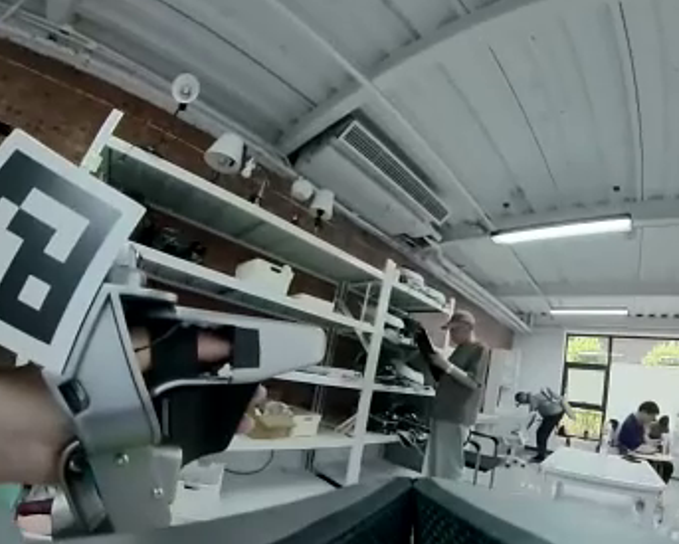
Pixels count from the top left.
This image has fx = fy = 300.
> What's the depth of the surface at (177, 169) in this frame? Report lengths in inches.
~59 inches.
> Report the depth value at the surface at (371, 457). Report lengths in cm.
~264 centimetres.
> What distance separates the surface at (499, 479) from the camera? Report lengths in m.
~2.55 metres.
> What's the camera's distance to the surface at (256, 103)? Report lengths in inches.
~92 inches.
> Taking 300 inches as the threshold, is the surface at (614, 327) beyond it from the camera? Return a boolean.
False
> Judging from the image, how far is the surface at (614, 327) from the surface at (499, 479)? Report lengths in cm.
~352 centimetres.
